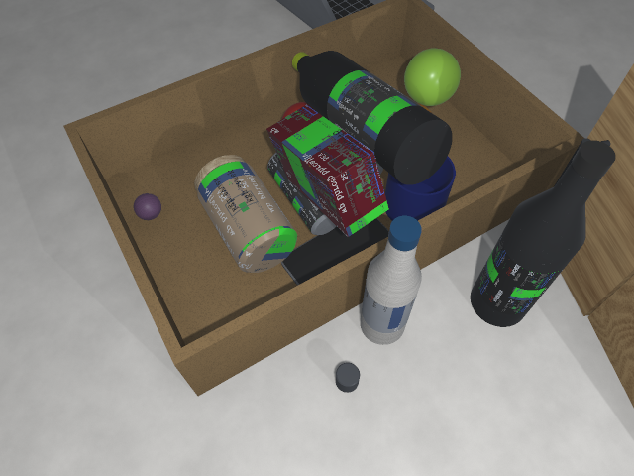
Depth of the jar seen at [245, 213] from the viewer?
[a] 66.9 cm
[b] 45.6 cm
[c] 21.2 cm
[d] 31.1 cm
a
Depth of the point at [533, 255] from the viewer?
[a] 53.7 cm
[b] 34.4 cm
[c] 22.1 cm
a
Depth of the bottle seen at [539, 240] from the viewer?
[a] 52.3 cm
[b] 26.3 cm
a
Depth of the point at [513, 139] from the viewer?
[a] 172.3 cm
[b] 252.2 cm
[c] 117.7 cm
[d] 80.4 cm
d
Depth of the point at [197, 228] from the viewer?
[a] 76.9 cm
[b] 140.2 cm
a
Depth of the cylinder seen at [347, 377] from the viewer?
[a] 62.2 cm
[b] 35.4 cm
a
